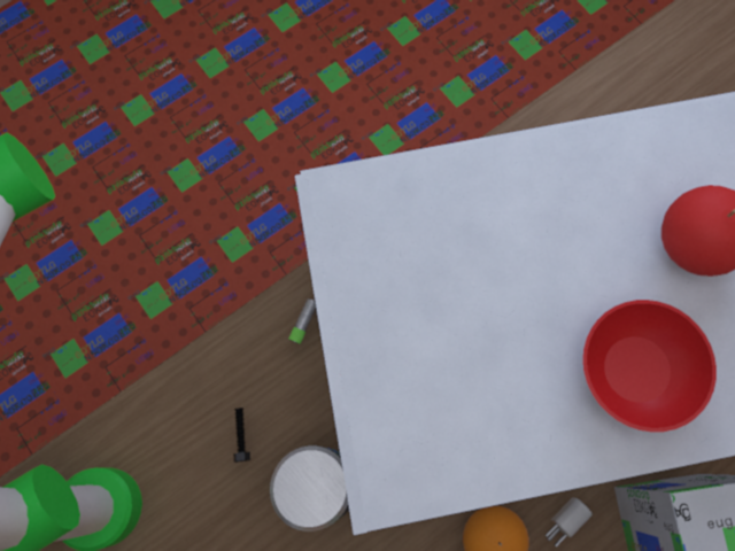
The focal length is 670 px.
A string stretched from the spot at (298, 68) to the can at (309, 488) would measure one hundred forty-nine centimetres.
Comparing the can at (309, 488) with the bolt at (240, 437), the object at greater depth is the bolt.
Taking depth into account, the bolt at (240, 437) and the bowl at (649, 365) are forty-two centimetres apart.
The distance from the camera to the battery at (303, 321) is seventy-five centimetres.
